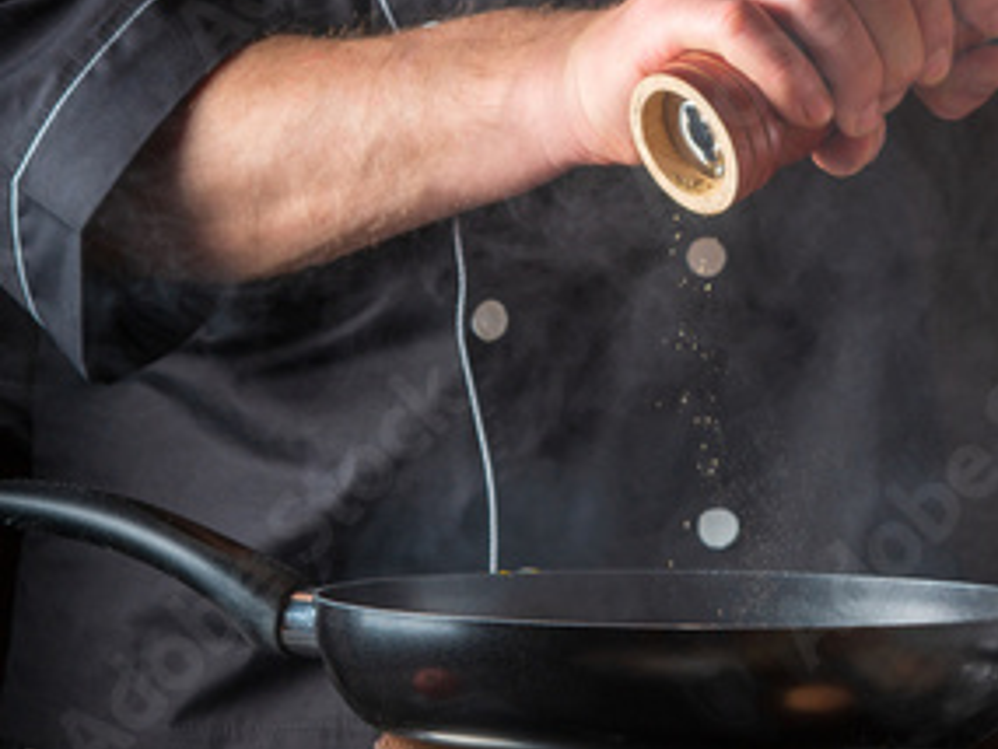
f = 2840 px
Question: Is the wooden pepper grinder at (712, 134) at less than 100 inches from the camera? Format: JSON
Answer: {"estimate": true}

Question: Of point (621, 393) and point (943, 726), which is a longer way from the camera? Format: JSON
Answer: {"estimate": "point (621, 393)"}

Question: Let me know the depth of point (418, 635). (Unit: inches) Format: JSON
Answer: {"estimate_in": 35.6}

Question: Where along the depth axis is point (71, 446), counting from the camera (inches)? Format: JSON
Answer: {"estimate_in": 54.0}

Question: Please compute the straight-line distance between the wooden pepper grinder at (712, 134) and point (71, 446). (Unit: inches) Format: JSON
Answer: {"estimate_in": 15.0}

Question: Estimate the real-world distance between point (418, 635) and point (943, 726). (Unit: inches) Format: JSON
Answer: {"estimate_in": 6.8}

